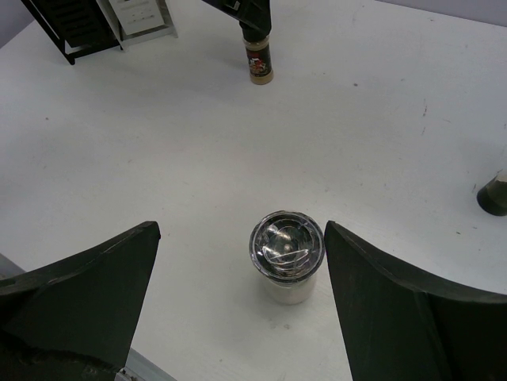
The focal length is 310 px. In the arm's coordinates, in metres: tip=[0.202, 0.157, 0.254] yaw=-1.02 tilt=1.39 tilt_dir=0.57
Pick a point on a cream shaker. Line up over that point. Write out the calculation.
Cream shaker: at (287, 255)
Where the gripper would land: (273, 309)
Gap right in the image ~ 0.019 m
Gap up in the image ~ 0.022 m
Image right, in the arm's axes = (cos(yaw), sin(yaw)) = (cos(-1.02), sin(-1.02)) = (0.523, -0.852)
Image up, in the arm's axes = (-sin(yaw), cos(yaw)) = (0.852, 0.523)
Move = gap right * image right + gap up * image up = 0.019 * (0.523, -0.852) + 0.022 * (0.852, 0.523) = (0.029, -0.005) m
Target = tip + move = (0.202, 0.157) + (0.029, -0.005) = (0.231, 0.152) m
Length of the move = sqrt(0.029**2 + (-0.005)**2) = 0.029 m
Already lined up (within 0.02 m)? 0.029 >= 0.02, so no
